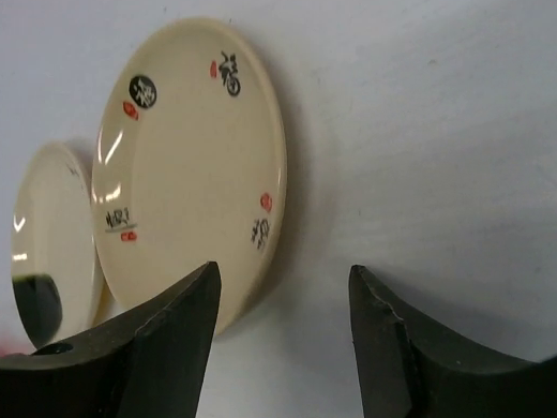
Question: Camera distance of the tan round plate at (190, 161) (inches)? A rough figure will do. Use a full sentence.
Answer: From where the picture was taken, the tan round plate at (190, 161) is about 8 in away.

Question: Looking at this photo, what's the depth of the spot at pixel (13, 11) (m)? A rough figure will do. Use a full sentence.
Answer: The spot at pixel (13, 11) appears at a camera distance of 0.42 m.

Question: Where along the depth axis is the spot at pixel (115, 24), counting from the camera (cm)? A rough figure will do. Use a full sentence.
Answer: Relative to the camera, the spot at pixel (115, 24) sits at a depth of 28 cm.

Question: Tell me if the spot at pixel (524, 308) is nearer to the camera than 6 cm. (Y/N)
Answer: N

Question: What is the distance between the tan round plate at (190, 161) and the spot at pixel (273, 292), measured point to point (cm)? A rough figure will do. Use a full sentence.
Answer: The vector from the tan round plate at (190, 161) to the spot at pixel (273, 292) has a length of 8 cm.

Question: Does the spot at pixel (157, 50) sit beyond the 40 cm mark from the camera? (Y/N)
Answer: N

